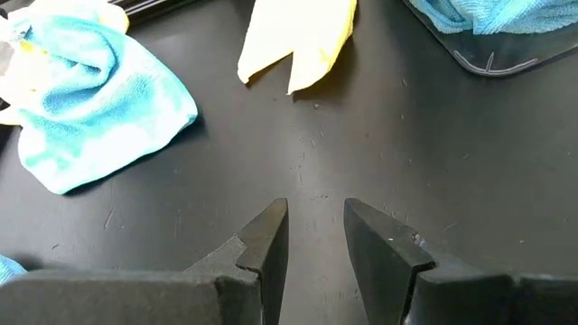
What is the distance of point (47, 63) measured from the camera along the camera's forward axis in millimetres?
298

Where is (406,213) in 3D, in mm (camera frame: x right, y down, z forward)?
(79, 33, 200)

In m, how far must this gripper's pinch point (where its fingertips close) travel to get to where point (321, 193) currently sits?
0.117

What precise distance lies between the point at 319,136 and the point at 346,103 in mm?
40

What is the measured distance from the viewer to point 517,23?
22.5 centimetres

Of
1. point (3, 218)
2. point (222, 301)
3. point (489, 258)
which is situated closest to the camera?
point (222, 301)

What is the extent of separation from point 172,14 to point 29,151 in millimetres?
259

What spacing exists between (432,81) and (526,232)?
13.3 cm

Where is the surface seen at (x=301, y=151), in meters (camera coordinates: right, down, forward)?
(0.008, -0.012, 0.250)

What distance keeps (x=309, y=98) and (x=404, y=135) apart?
0.094 m

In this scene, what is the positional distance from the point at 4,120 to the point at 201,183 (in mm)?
334

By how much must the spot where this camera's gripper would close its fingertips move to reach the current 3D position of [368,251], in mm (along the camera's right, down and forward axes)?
(11, 5, -29)

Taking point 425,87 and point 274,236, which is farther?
point 425,87

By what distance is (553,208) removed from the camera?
0.176 meters

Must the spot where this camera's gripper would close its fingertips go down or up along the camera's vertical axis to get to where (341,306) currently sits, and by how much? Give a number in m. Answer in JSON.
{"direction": "down", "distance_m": 0.070}

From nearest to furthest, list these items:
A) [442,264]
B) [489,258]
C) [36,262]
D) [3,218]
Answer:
[442,264] → [489,258] → [36,262] → [3,218]

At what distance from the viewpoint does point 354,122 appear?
0.248 m

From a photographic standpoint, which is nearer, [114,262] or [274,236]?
[274,236]

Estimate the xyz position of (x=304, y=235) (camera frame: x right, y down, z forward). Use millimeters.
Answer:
(10, 51, 214)

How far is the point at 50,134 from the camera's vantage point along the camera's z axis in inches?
11.91

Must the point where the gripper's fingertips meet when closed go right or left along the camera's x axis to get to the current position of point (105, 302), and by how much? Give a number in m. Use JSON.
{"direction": "left", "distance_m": 0.032}

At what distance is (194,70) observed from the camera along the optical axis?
0.347 meters

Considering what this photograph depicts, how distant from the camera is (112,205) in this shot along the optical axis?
284mm

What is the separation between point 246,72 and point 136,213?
0.178 metres

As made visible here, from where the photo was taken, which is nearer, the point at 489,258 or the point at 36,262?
the point at 489,258

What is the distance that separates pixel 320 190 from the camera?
0.746 ft

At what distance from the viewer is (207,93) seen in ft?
1.056
